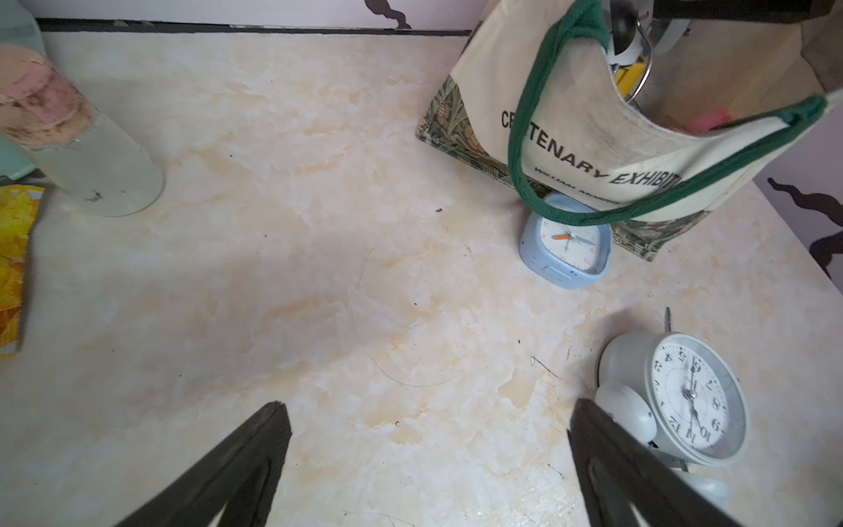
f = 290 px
Would the small blue square clock near [566, 241] appear on the left or right if this photo were shown unmirrored?
(A) right
(B) left
-> A
Would panning the wrist camera slightly right bring the white twin-bell clock near [684, 397] nearer the image centre?
(A) yes
(B) no
-> A
Of the two sideways gaps around the white twin-bell clock near [684, 397], is the gap to the left border the larger one?
(A) yes
(B) no
-> A
